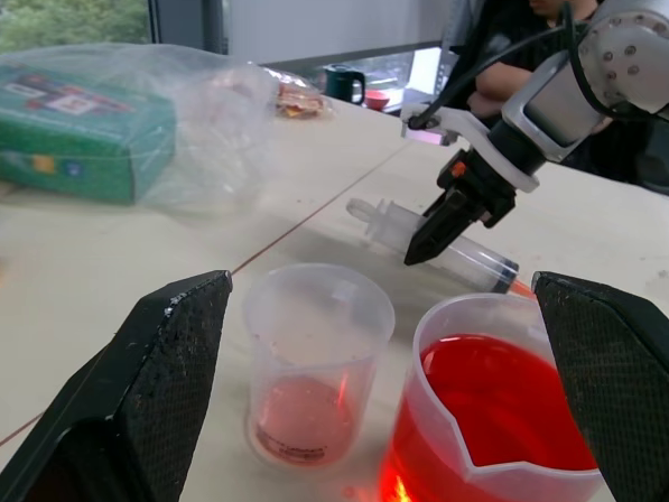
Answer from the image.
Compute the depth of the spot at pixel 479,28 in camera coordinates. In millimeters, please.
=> 1150 mm
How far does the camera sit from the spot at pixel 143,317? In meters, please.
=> 0.070 m
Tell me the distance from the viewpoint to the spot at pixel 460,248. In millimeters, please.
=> 361 mm
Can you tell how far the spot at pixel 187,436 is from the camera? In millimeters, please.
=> 74 mm
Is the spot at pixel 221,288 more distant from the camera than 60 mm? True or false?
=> true
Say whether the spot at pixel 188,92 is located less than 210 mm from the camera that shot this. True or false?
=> false
